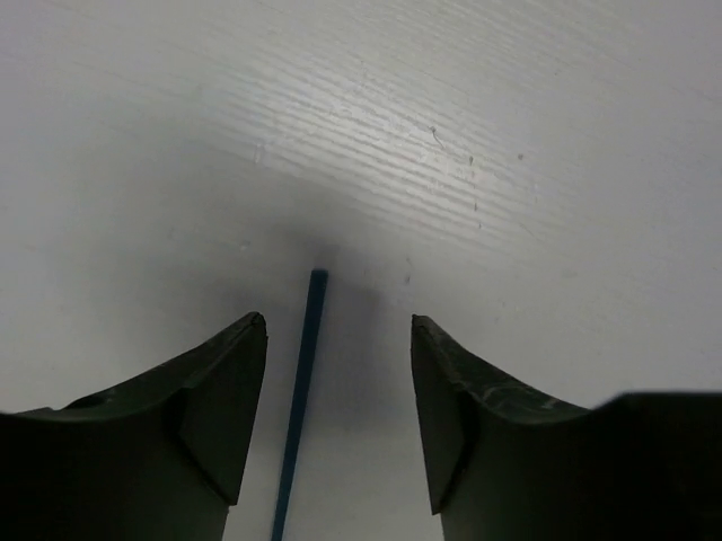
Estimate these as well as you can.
How much further along its pointing direction must the tool tip go to reach the level of the dark teal-blue plastic stick? Measure in cm. Return JSON.

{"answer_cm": 3.4}

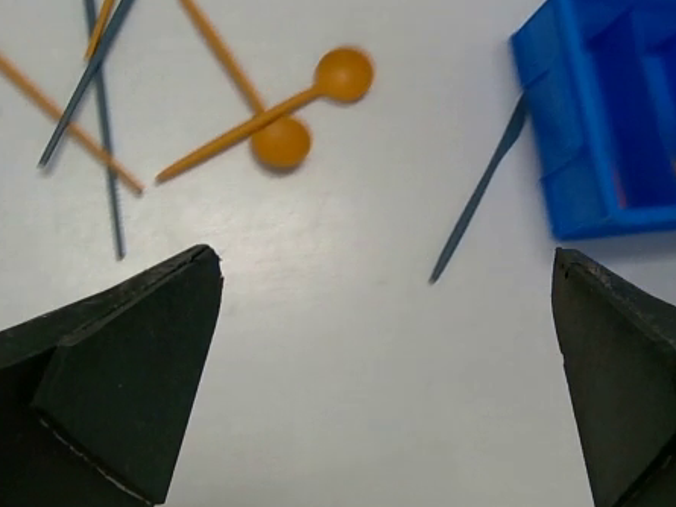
How much further along its pointing direction must the tool tip go to reach the level of the orange spoon near (344, 73)? Measure in cm. Return JSON.

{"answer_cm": 27.3}

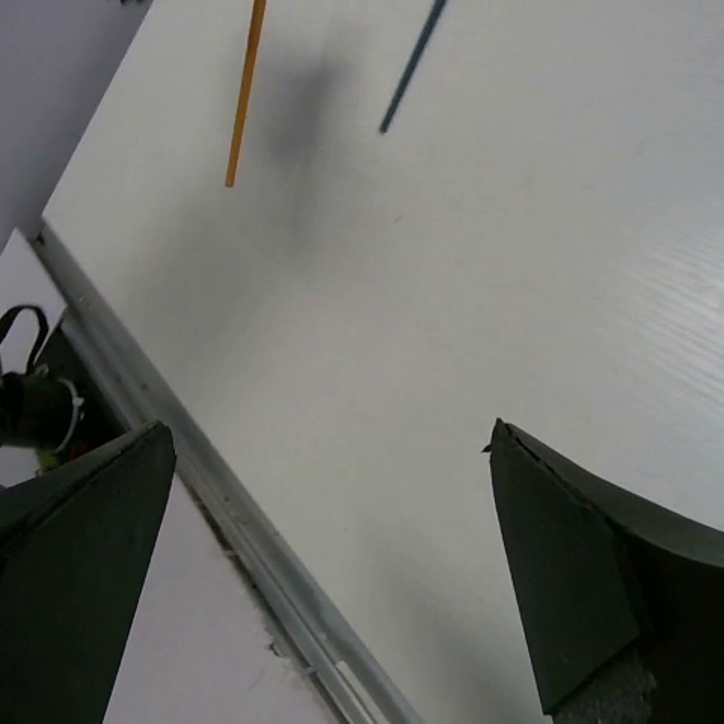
How much further along its pointing direction must the tool tip go to reach the level of the thin dark blue plastic stick? Measure in cm. Return JSON.

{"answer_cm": 30.5}

